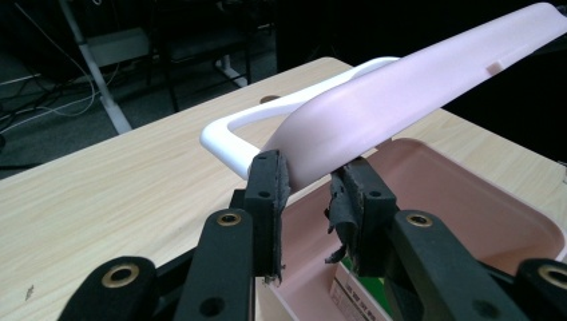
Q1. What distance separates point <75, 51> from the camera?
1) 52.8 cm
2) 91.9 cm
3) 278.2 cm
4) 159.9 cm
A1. 4) 159.9 cm

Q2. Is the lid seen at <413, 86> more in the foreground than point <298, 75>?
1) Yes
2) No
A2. 1) Yes

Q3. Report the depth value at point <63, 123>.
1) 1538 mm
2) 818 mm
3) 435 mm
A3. 1) 1538 mm

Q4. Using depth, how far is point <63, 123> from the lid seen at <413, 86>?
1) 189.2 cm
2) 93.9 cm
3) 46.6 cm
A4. 1) 189.2 cm

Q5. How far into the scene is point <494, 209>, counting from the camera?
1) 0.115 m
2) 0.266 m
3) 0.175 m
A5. 2) 0.266 m

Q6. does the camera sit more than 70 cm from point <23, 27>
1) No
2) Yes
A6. 2) Yes

